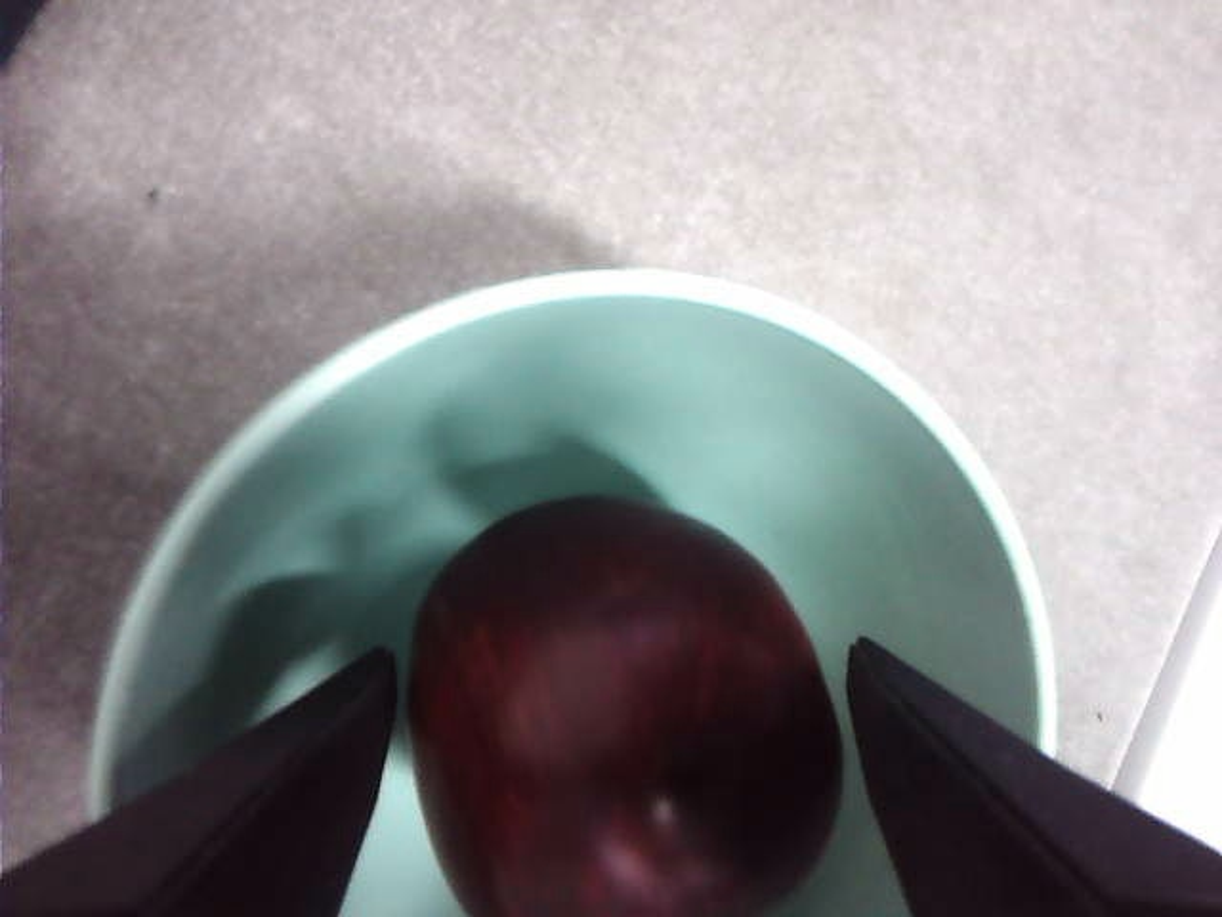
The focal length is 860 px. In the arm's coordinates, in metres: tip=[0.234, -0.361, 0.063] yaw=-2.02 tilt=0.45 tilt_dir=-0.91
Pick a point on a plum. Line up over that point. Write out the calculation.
Plum: pixel (621, 717)
Going straight down, the gripper lands at: (632, 667)
Gap right in the image ≈ -0.008 m
Gap up in the image ≈ 0.001 m
Image right, in the arm's axes = (cos(yaw), sin(yaw)) = (cos(-2.02), sin(-2.02)) = (-0.434, -0.901)
Image up, in the arm's axes = (-sin(yaw), cos(yaw)) = (0.901, -0.434)
Move = gap right × image right + gap up × image up = -0.008 × (-0.434, -0.901) + 0.001 × (0.901, -0.434) = (0.004, 0.007) m
Goal = tip + move = (0.234, -0.361) + (0.004, 0.007) = (0.238, -0.354) m
Length of the move = √(0.004² + 0.007²) = 0.008 m
Lined up to begin with (within 0.02 m)? 0.008 < 0.02, so yes
